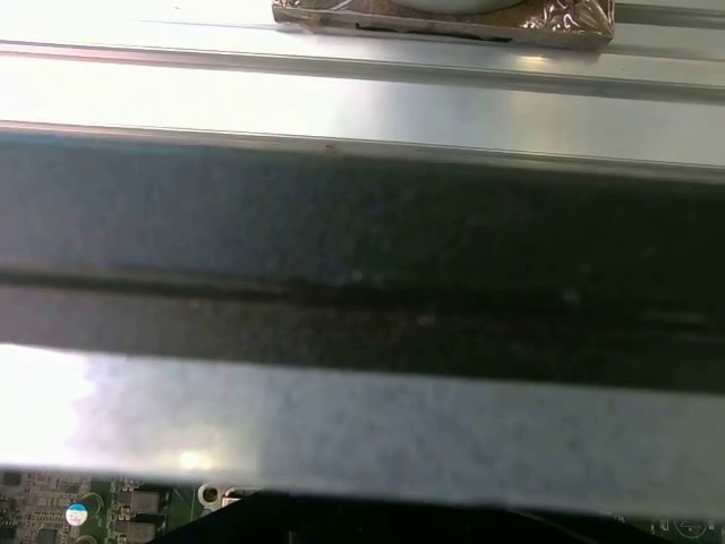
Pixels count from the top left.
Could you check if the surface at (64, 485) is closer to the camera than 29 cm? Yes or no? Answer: Yes
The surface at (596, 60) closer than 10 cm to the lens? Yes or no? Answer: No
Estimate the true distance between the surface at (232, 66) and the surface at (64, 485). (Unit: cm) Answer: Approx. 19.1 cm
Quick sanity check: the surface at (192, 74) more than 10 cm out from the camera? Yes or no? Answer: Yes
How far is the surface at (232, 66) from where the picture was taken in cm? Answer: Approx. 21.4 cm
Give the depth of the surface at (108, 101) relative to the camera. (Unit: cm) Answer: Approx. 21.1 cm
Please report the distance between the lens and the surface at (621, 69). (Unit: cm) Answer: Approx. 21.5 cm
